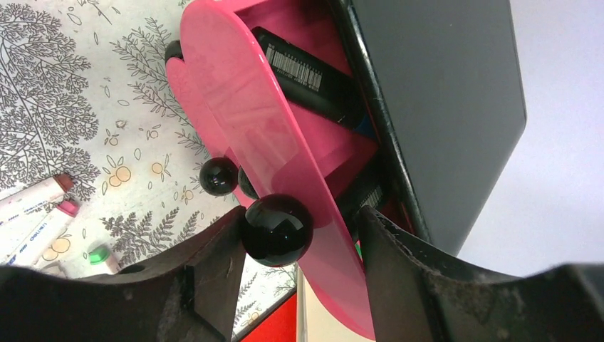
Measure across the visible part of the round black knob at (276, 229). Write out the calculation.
Physical size: about 3.1 cm
Edge pixels: (276, 194), (276, 266)
Size in pixels = 266 - 194 = 72 px
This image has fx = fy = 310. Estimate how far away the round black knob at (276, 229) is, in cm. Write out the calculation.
Depth = focal length * physical size / size in pixels = 310 * 3.1 / 72 = 13.3 cm
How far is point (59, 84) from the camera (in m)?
0.201
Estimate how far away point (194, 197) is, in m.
0.262
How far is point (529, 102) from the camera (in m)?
0.356
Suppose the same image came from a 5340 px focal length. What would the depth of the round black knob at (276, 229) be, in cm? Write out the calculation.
Depth = focal length * physical size / size in pixels = 5340 * 3.1 / 72 = 229.9 cm
